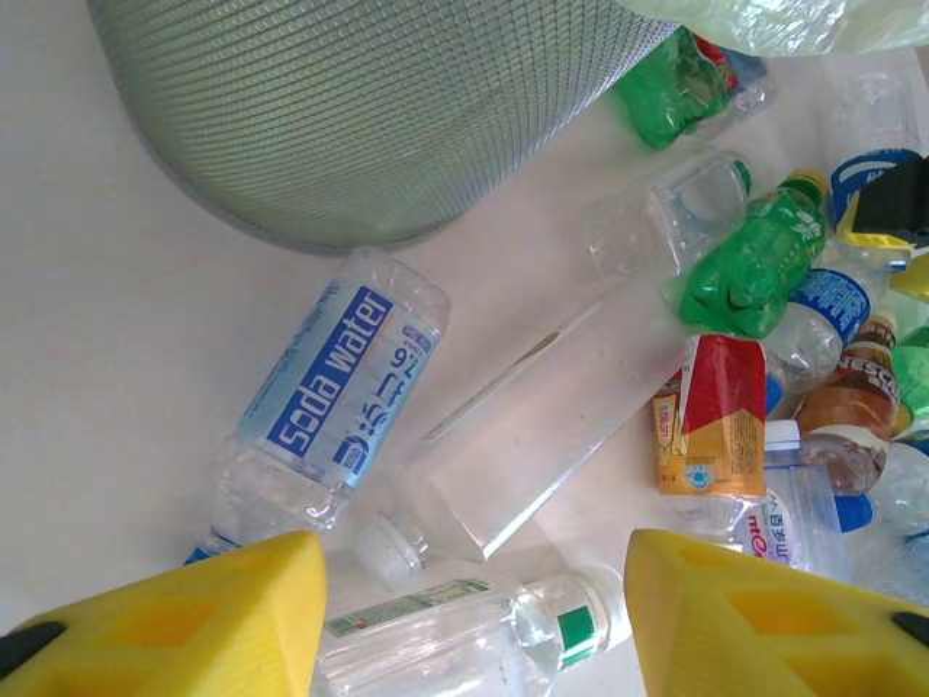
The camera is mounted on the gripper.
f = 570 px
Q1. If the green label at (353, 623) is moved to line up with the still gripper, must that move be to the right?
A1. Yes.

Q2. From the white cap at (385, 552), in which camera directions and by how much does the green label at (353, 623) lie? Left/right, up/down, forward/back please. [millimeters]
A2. 12 mm left, then 25 mm down, then 11 mm back.

